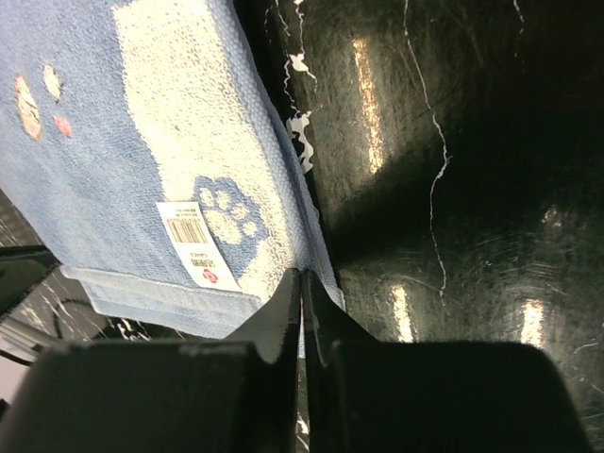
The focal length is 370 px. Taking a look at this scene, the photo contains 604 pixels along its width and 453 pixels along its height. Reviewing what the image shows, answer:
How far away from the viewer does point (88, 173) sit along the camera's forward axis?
195mm

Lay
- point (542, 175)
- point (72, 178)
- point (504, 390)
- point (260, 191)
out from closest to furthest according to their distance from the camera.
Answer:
point (504, 390), point (542, 175), point (260, 191), point (72, 178)

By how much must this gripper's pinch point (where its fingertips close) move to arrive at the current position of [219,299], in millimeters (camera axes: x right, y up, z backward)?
(-45, -18, -49)

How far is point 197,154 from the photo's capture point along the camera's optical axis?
0.144 meters

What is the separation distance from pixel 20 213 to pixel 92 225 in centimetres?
11.9

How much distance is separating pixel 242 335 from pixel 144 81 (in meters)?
0.107

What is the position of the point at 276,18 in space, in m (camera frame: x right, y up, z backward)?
(-0.009, 0.061, -0.106)

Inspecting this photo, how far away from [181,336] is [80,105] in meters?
0.165

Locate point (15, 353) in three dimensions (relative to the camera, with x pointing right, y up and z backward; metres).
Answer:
(-0.463, -0.196, -0.583)

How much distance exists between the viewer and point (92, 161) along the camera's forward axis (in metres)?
0.187

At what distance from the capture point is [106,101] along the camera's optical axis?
155 millimetres

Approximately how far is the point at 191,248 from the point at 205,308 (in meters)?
0.046

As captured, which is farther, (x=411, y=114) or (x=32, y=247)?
(x=32, y=247)

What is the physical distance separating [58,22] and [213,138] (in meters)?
0.078

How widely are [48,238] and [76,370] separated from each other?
293 millimetres

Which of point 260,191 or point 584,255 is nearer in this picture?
point 584,255

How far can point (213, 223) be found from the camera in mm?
163

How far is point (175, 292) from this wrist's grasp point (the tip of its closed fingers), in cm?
10.5

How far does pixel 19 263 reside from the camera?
0.266 meters

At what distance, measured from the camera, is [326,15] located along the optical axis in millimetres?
99

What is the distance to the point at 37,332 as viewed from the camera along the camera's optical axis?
0.508 meters

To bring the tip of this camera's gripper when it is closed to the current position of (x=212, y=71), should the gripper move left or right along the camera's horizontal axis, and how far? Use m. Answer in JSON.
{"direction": "left", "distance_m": 0.029}

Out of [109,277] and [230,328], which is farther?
[109,277]

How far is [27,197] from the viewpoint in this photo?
0.830 ft

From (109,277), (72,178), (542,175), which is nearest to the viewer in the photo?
(542,175)

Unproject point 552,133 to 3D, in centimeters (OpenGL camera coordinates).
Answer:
(5.9, 2.3, -8.8)

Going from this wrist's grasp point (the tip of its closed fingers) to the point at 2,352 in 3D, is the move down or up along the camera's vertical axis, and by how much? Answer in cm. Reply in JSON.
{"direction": "down", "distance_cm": 17.8}
